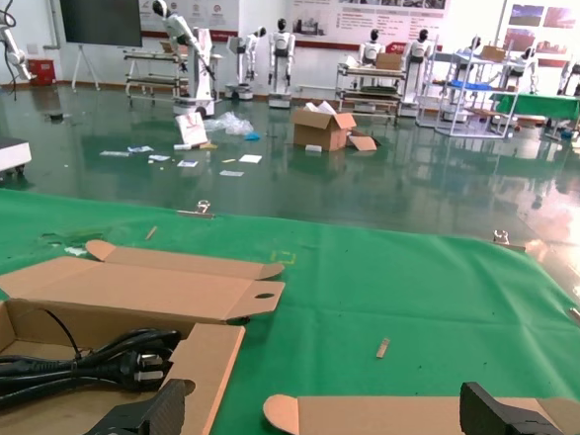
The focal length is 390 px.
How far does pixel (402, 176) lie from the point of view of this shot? About 355.6 centimetres.
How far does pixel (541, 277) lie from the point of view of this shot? About 60.6 centimetres.
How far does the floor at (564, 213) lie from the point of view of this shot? About 300.8 centimetres.
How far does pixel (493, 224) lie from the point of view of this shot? About 275.2 centimetres.
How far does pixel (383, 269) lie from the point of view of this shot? About 61.4 centimetres.
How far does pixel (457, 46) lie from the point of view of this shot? About 520.6 centimetres.
